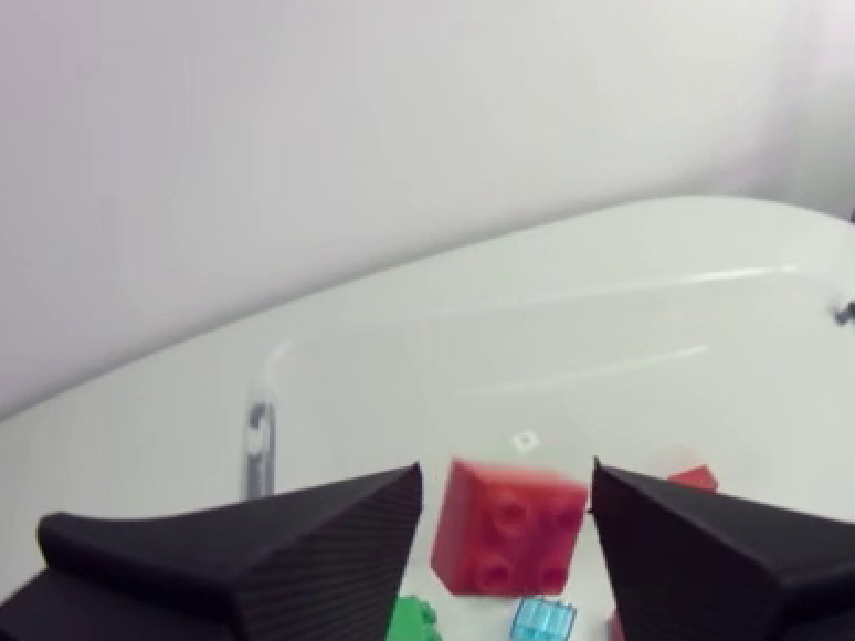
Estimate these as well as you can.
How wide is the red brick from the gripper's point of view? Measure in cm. 2.9 centimeters
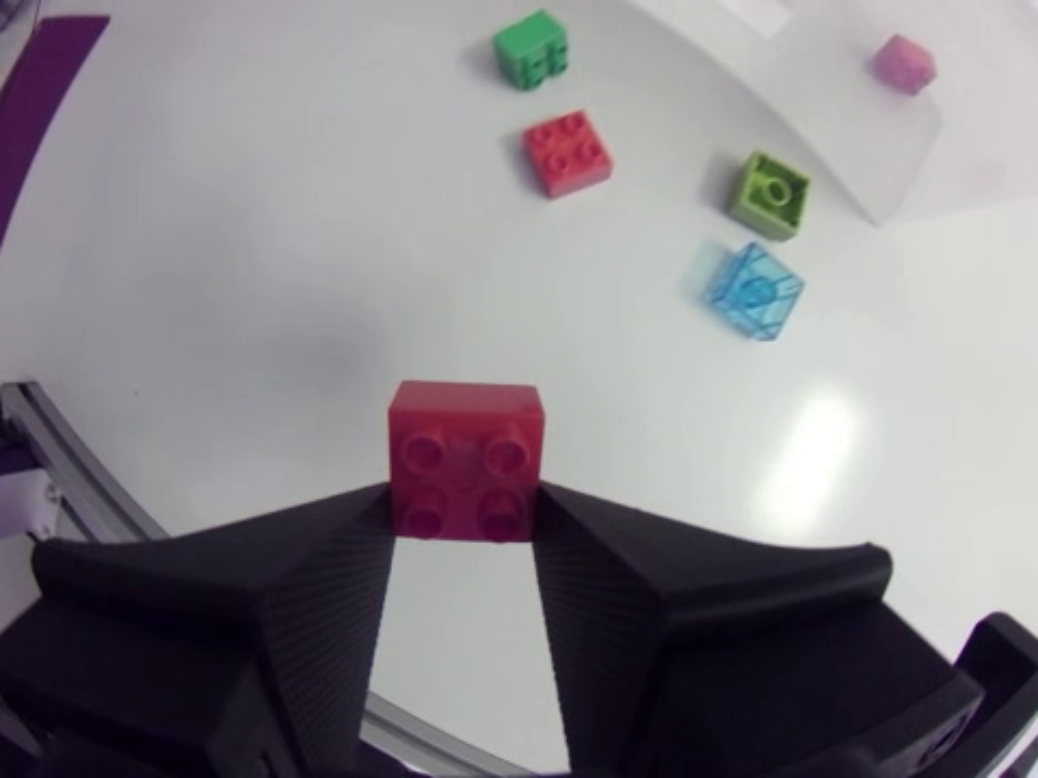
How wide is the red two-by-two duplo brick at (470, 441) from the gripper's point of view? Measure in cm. 3.0 centimeters
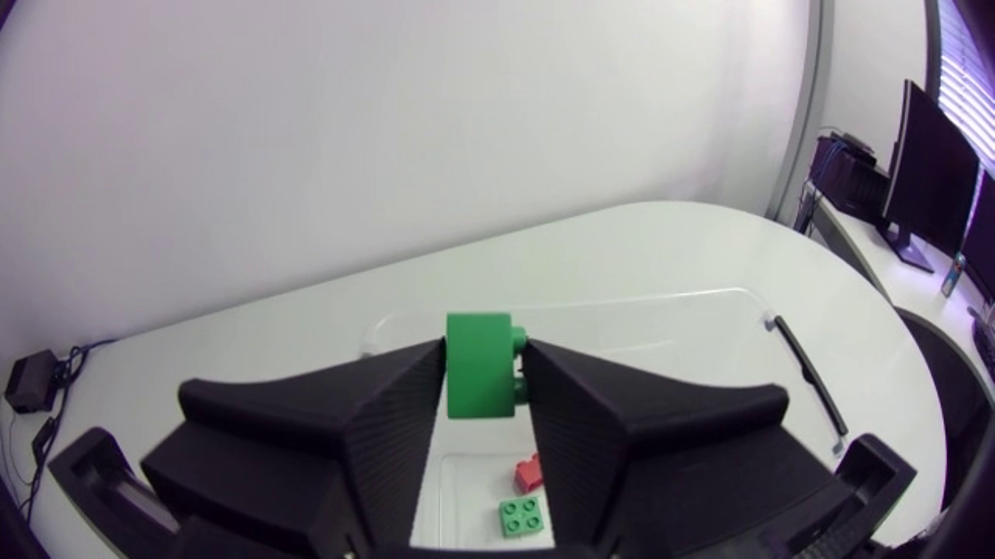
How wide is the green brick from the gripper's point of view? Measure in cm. 2.0 centimeters
